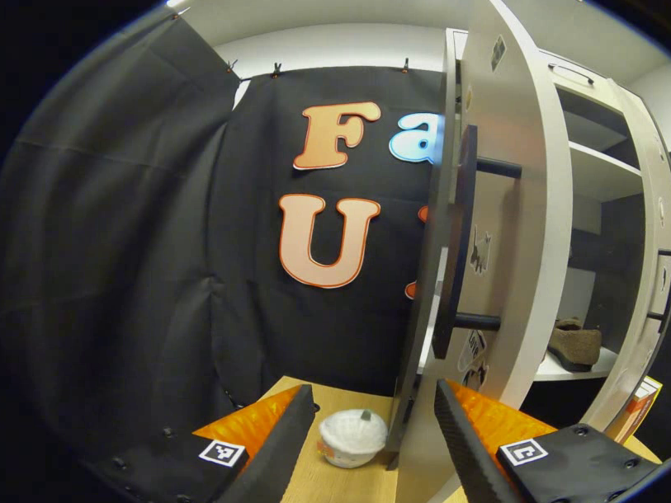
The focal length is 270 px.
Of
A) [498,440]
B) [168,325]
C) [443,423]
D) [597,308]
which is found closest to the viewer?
[498,440]

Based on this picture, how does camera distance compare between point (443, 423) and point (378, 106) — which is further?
point (378, 106)

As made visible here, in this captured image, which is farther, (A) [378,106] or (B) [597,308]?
(A) [378,106]

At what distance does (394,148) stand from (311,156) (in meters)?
0.27

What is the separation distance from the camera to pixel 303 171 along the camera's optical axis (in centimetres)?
82.2

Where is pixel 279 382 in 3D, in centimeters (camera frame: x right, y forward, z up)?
(-21.0, 79.7, -50.4)

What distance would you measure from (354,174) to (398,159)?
5.77 inches

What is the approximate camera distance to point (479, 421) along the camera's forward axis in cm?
7.8

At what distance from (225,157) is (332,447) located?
40.65 inches

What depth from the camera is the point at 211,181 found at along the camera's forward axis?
0.84 m

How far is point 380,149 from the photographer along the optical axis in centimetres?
77.7

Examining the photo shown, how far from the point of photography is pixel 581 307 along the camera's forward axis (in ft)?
1.53

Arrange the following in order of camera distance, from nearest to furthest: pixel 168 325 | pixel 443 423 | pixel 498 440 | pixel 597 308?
pixel 498 440 → pixel 443 423 → pixel 597 308 → pixel 168 325

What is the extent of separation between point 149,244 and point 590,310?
4.193ft

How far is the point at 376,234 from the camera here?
763 mm

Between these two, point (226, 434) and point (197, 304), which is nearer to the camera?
point (226, 434)

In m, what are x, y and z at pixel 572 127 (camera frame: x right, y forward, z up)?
(0.572, 0.390, 0.383)

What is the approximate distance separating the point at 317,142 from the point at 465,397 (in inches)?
34.73

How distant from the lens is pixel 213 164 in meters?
0.83

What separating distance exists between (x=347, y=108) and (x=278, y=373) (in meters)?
1.10

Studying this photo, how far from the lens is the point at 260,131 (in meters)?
0.85

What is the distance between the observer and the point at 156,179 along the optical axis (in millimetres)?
634

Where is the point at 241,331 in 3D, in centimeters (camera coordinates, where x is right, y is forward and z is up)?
(-33.8, 84.8, -30.7)
